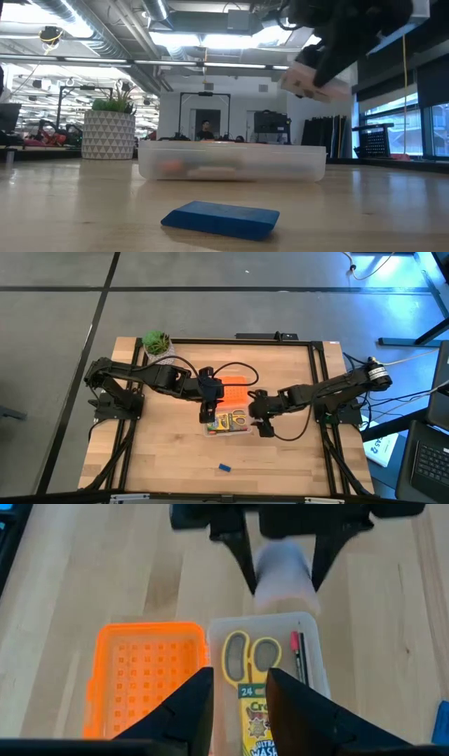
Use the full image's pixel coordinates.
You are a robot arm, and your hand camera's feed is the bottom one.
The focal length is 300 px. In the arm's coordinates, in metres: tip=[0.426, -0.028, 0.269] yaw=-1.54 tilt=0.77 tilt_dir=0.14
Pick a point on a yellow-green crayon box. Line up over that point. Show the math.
Yellow-green crayon box: at (259, 734)
Where the gripper would land: (249, 737)
Error right in the picture ≈ 0.011 m
Error up in the picture ≈ 0.004 m
Picture right, in the arm's axes = (cos(yaw), sin(yaw)) = (cos(-1.54), sin(-1.54)) = (0.031, -1.000)
Picture up, in the arm's axes = (-sin(yaw), cos(yaw)) = (1.000, 0.031)
Move = error right * picture right + error up * picture up = 0.011 * (0.031, -1.000) + 0.004 * (1.000, 0.031) = (0.004, -0.011) m
Target = tip + move = (0.426, -0.028) + (0.004, -0.011) = (0.430, -0.039) m
Distance to move = sqrt(0.004^2 + (-0.011)^2) = 0.012 m
Lined up before moving (within 0.02 m)? 0.012 < 0.02, so yes
